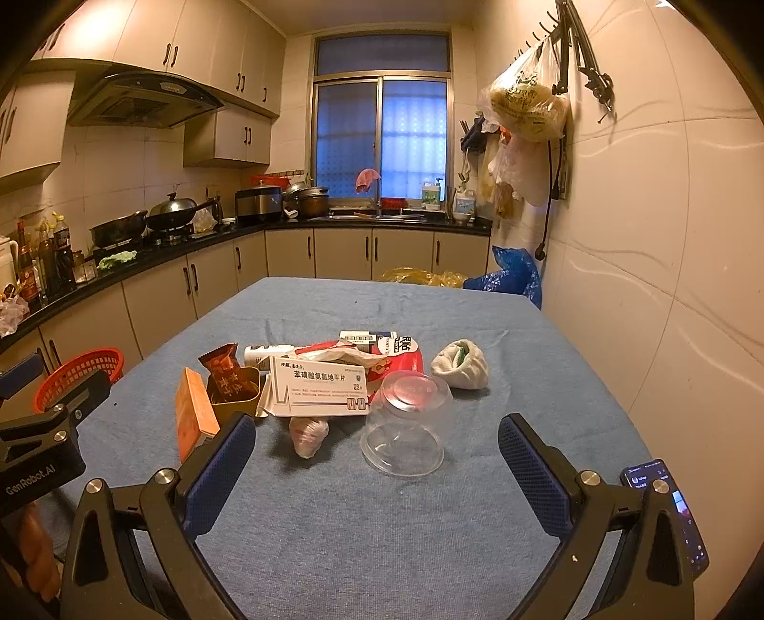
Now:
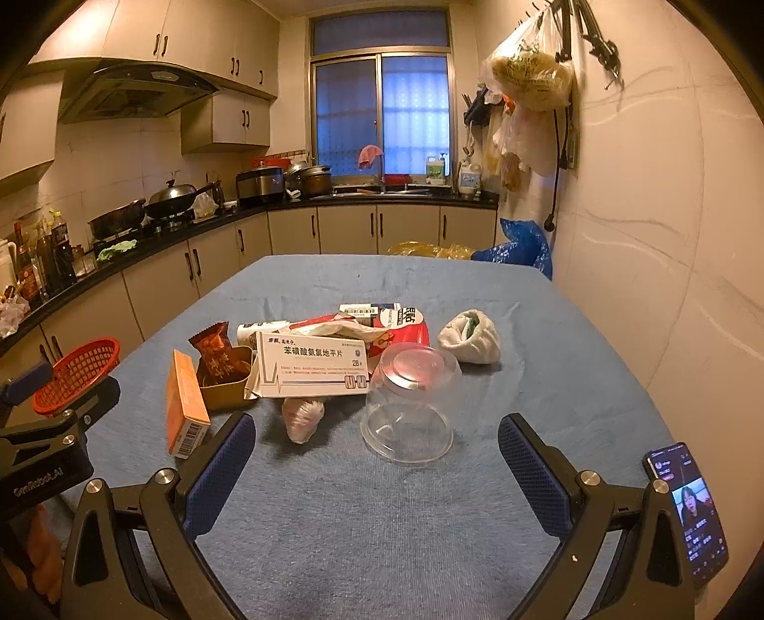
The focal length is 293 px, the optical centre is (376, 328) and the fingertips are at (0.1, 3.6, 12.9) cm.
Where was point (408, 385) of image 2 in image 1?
[405, 408]
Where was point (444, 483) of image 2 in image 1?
[436, 494]
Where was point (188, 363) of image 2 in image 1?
[198, 380]
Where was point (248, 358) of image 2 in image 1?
[255, 379]
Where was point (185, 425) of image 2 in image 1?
[200, 439]
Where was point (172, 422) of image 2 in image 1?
[184, 435]
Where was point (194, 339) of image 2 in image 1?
[203, 358]
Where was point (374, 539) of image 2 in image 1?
[373, 543]
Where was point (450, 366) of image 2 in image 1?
[442, 391]
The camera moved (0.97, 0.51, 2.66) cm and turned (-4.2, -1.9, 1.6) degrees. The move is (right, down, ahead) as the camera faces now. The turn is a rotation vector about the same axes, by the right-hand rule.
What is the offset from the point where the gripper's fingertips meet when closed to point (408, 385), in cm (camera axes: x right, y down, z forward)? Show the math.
Same point in image 1: (405, 408)
Lens distortion: small
Without the rotation = (405, 408) rotated by (4.2, 1.9, -1.6) degrees = (416, 385)
Disparity in x = 416 - 408 = 8 px, too small to triangulate
Estimated depth ~ 18.0 cm
Right of the camera = (x - centre x) * depth / focal length = (408 - 376) * 18.0 / 293 = 2.0 cm
Down from the camera = (y - centre y) * depth / focal length = (385 - 328) * 18.0 / 293 = 3.5 cm
From the fingertips = (right, down, depth) - fingertips = (2.0, 3.5, 18.0) - (0.1, 3.6, 12.9) = (1.9, -0.1, 5.1) cm
Between the fingers? no
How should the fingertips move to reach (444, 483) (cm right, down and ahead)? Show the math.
Same point in image 1: (436, 494)
Lens distortion: too large to triangulate
Estimated depth ~ 18.5 cm
Right of the camera ~ 4.9 cm
Down from the camera ~ 11.2 cm
From the fingertips = (right, down, depth) - fingertips = (4.9, 11.2, 18.5) - (0.1, 3.6, 12.9) = (4.8, 7.6, 5.6) cm
Between the fingers? no
